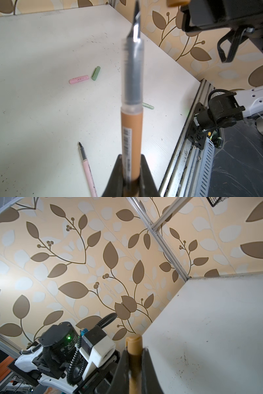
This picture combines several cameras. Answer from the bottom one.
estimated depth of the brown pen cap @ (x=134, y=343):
8.6 centimetres
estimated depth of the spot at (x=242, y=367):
28.1 centimetres
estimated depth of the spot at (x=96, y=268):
68.1 centimetres
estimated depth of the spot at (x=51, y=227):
60.5 centimetres
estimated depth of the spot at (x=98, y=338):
17.3 centimetres
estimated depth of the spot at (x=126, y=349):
9.0 centimetres
